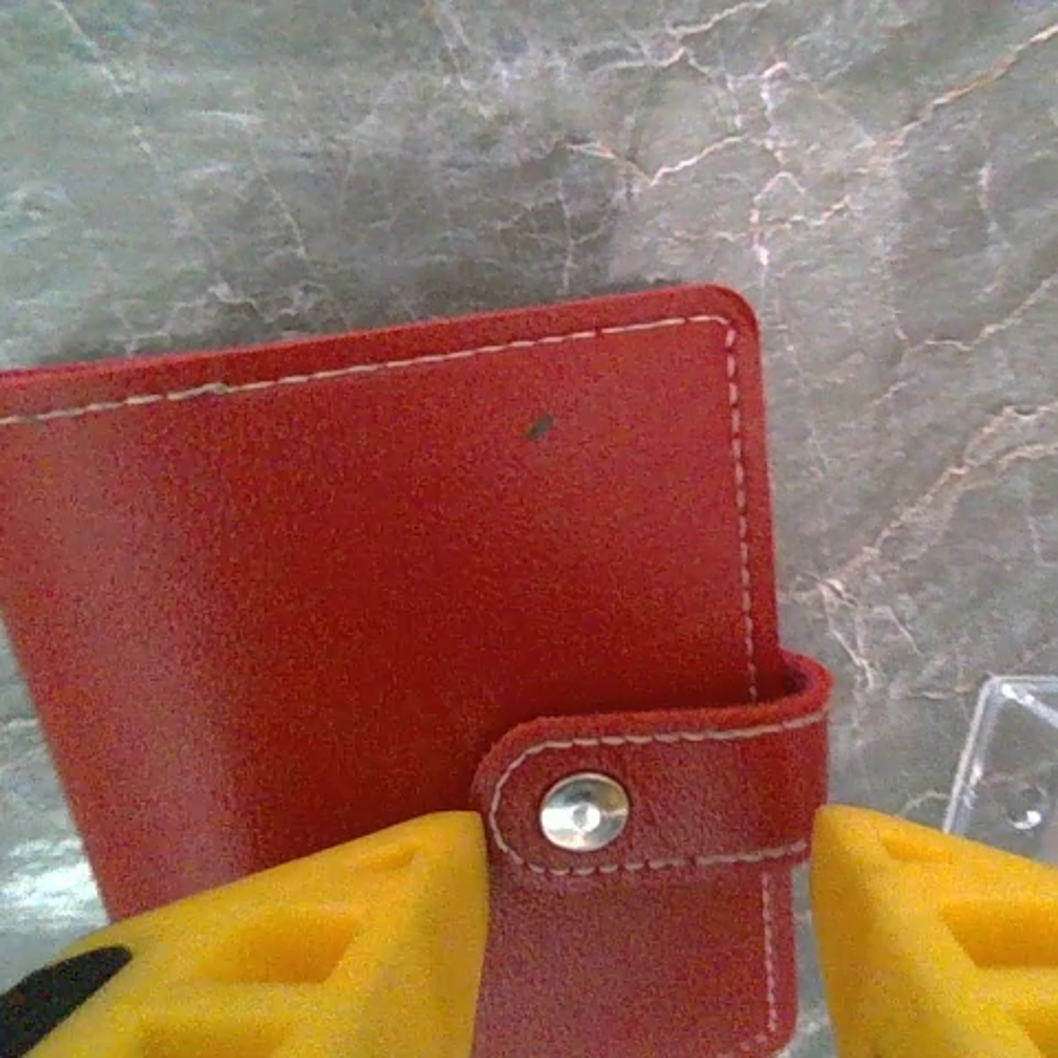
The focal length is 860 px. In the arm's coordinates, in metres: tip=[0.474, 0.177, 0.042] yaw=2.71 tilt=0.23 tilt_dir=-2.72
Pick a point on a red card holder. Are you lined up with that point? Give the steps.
Red card holder: pixel (333, 589)
Spot straight below the gripper: (647, 845)
Gap right in the image ~ -0.029 m
Gap up in the image ~ 0.030 m
Image right, in the arm's axes = (cos(yaw), sin(yaw)) = (cos(2.71), sin(2.71)) = (-0.908, 0.418)
Image up, in the arm's axes = (-sin(yaw), cos(yaw)) = (-0.418, -0.908)
Move = gap right * image right + gap up * image up = -0.029 * (-0.908, 0.418) + 0.030 * (-0.418, -0.908) = (0.014, -0.039) m
Goal = tip + move = (0.474, 0.177) + (0.014, -0.039) = (0.488, 0.138) m
Distance to move = sqrt(0.014**2 + (-0.039)**2) = 0.041 m
Lined up (within 0.02 m)? 0.041 >= 0.02, so no
